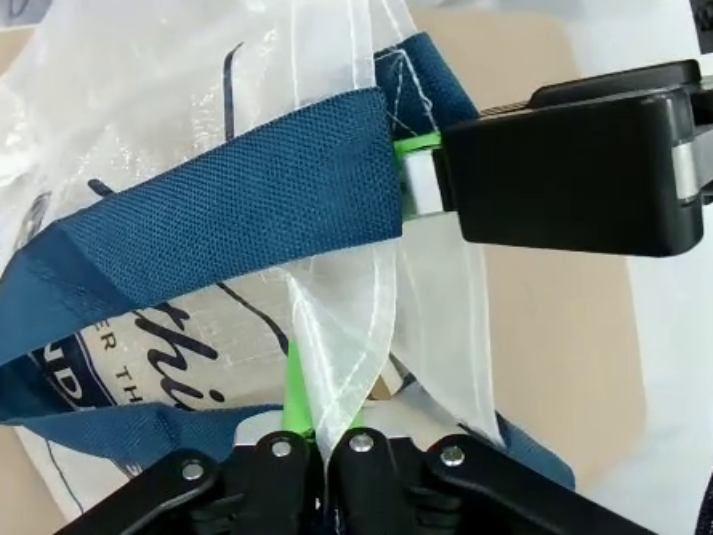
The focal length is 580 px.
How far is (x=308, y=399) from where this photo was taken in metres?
0.13

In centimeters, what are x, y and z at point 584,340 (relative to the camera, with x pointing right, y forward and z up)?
(28.1, 67.3, -9.1)

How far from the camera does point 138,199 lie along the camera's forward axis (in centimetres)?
13.1

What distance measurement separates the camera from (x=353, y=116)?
125mm

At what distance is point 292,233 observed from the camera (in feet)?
0.42

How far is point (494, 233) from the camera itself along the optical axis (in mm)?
122

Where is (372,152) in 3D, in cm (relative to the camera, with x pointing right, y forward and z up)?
(0.4, 12.7, 2.6)

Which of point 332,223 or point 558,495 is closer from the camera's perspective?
point 558,495

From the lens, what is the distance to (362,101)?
124 mm

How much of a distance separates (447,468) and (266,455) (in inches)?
1.38

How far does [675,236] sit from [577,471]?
2.178 feet

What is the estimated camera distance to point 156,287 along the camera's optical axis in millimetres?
135

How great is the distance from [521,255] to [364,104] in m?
0.52

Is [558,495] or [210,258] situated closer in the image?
[558,495]

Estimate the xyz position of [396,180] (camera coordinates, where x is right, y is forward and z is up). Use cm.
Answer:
(0.9, 13.0, 2.0)

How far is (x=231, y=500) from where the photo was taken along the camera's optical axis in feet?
0.34

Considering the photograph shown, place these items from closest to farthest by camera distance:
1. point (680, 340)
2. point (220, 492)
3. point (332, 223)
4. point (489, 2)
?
point (220, 492)
point (332, 223)
point (680, 340)
point (489, 2)

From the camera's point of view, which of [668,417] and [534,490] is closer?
[534,490]

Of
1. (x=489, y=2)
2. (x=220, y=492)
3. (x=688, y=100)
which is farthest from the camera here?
(x=489, y=2)

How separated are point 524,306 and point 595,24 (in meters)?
0.76

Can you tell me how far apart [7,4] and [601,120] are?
1.31 metres

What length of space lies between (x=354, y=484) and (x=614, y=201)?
0.222 feet

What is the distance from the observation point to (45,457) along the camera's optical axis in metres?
0.33
